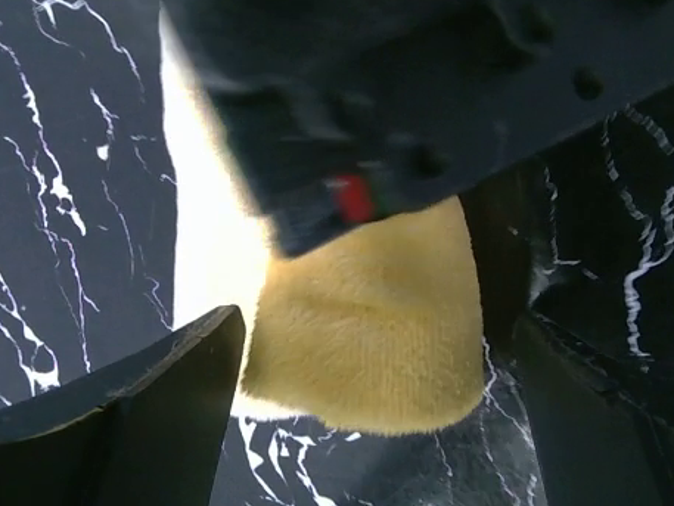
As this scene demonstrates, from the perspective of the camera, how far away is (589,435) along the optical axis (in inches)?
3.80

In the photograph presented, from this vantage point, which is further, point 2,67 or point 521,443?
point 2,67

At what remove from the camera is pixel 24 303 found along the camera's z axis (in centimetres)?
26.8

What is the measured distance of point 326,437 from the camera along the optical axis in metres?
0.196

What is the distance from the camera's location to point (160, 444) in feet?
0.327

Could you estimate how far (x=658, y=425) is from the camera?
0.245 feet

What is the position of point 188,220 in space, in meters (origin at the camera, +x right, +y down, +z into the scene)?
(-0.052, -0.011, 0.205)

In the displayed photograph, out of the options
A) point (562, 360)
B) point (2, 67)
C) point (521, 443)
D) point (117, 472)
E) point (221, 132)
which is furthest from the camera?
point (2, 67)

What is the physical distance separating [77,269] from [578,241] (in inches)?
7.79

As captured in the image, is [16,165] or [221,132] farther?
[16,165]

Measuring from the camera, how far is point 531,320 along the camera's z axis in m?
0.138

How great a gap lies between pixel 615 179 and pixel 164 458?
0.118 meters

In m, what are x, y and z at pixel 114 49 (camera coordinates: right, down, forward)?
(-0.080, -0.074, 0.215)

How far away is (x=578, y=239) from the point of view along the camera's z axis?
0.144 m

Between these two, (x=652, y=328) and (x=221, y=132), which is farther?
(x=652, y=328)

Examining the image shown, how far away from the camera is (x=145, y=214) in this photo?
0.725 ft

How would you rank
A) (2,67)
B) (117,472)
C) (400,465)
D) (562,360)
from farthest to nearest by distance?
(2,67)
(400,465)
(562,360)
(117,472)

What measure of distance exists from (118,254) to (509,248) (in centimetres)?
15.3

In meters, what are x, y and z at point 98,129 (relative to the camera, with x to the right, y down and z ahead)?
(-0.091, -0.047, 0.226)

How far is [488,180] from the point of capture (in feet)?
0.506

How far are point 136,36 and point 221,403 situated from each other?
140mm

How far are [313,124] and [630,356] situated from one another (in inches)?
5.02

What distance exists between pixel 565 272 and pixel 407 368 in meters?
0.053
